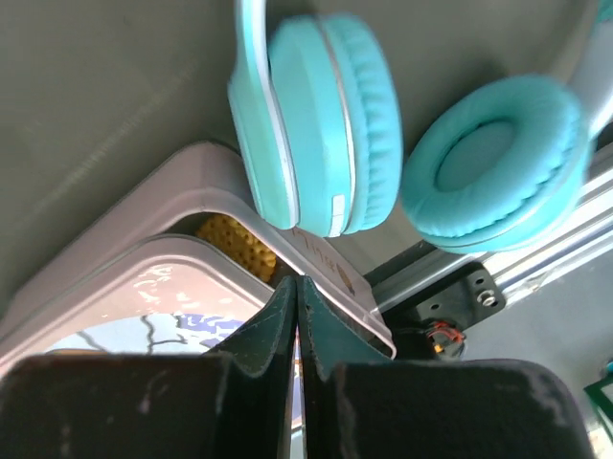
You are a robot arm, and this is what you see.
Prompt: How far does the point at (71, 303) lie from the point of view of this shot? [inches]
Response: 6

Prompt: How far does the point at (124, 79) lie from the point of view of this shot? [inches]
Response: 7

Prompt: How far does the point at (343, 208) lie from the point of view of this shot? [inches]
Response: 5

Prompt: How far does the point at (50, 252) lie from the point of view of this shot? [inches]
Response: 9

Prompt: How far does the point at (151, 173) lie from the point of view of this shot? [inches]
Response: 8

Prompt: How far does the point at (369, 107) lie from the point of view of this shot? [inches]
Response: 5

